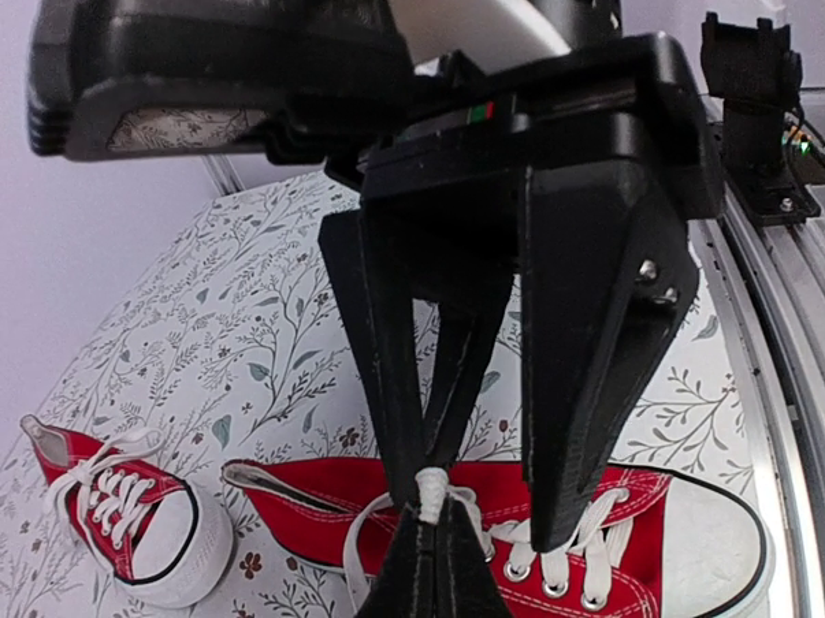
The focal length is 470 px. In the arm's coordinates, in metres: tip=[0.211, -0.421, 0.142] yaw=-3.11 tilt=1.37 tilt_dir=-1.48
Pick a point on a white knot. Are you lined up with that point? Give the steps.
White knot: at (433, 480)
Where the gripper would land if it went straight down: (435, 519)
Error right in the picture ≈ 0.001 m
Error up in the picture ≈ 0.008 m
Picture right, in the arm's axes = (cos(yaw), sin(yaw)) = (cos(-3.11), sin(-3.11)) = (-1.000, -0.032)
Picture up, in the arm's axes = (-sin(yaw), cos(yaw)) = (0.032, -1.000)
Move = error right × picture right + error up × picture up = 0.001 × (-1.000, -0.032) + 0.008 × (0.032, -1.000) = (-0.001, -0.008) m
Goal = tip + move = (0.211, -0.421) + (-0.001, -0.008) = (0.210, -0.429) m
Distance to move = √((-0.001)² + (-0.008)²) = 0.008 m
Lined up (within 0.02 m)? 0.008 < 0.02, so yes
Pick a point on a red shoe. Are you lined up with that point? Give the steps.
Red shoe: at (666, 546)
Where the gripper would land if it went straight down: (435, 519)
Error right in the picture ≈ 0.066 m
Error up in the picture ≈ 0.011 m (measured in the arm's xy plane; from this camera angle, the point appears below the landing spot)
Picture right, in the arm's axes = (cos(yaw), sin(yaw)) = (cos(-3.11), sin(-3.11)) = (-1.000, -0.032)
Picture up, in the arm's axes = (-sin(yaw), cos(yaw)) = (0.032, -1.000)
Move = error right × picture right + error up × picture up = 0.066 × (-1.000, -0.032) + 0.011 × (0.032, -1.000) = (-0.066, -0.013) m
Goal = tip + move = (0.211, -0.421) + (-0.066, -0.013) = (0.145, -0.434) m
Distance to move = √((-0.066)² + (-0.013)²) = 0.067 m
Lined up (within 0.02 m)? 0.067 ≥ 0.02, so no
